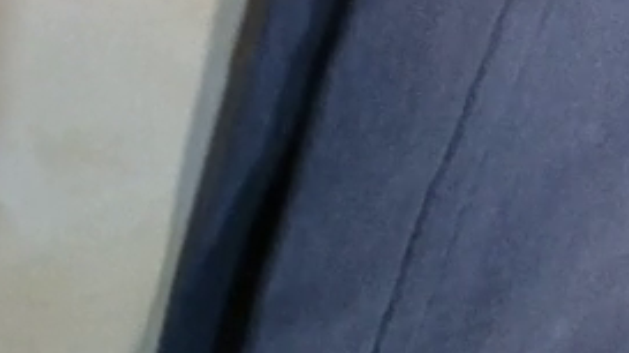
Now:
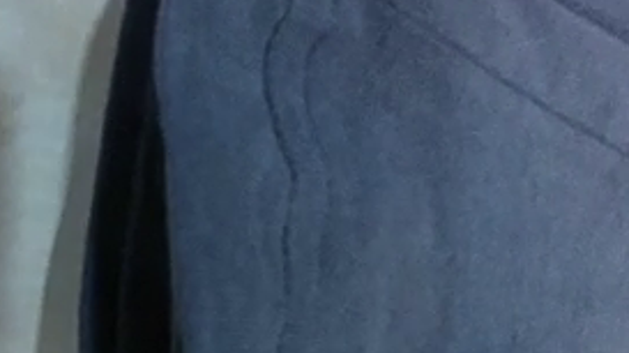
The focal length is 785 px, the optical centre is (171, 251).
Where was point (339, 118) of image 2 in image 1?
out of view
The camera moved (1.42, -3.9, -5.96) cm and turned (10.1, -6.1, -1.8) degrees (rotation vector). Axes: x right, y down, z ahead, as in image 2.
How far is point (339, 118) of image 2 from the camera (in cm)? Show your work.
In image 1: out of view, so can't triangulate
Depth by eye ≈ 12.8 cm
